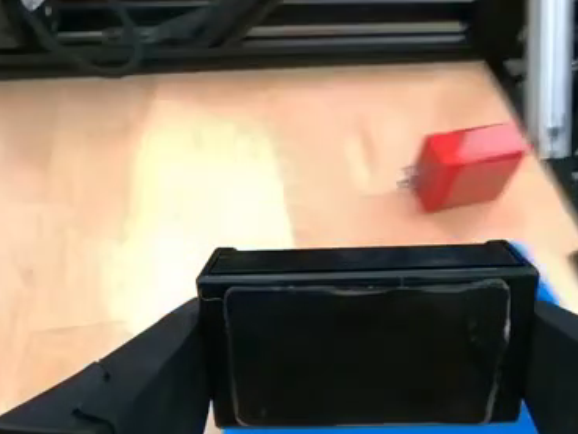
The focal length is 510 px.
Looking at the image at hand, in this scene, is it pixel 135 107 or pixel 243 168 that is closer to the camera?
pixel 243 168

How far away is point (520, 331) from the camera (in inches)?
3.65

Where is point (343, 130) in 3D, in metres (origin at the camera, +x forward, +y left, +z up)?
(0.355, -0.039, 0.060)

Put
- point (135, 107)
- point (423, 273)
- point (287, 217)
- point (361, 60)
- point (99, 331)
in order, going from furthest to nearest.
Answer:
point (361, 60) > point (135, 107) > point (287, 217) > point (99, 331) > point (423, 273)

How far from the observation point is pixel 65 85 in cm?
36.1

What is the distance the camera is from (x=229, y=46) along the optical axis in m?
0.370

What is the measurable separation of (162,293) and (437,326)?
0.674ft

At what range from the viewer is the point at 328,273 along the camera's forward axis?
9.3cm

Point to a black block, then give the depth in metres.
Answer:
(359, 348), 0.093 metres

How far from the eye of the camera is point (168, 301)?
0.269 m

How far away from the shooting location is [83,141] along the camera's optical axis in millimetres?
331

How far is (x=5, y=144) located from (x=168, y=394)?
0.994 feet

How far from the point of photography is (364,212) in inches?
12.35

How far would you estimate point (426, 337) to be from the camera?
0.301 feet

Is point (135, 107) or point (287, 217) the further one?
point (135, 107)

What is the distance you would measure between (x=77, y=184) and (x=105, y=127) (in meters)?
0.049

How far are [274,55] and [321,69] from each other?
3.8 centimetres

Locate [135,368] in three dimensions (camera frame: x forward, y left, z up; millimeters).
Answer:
(74, 22, -22)
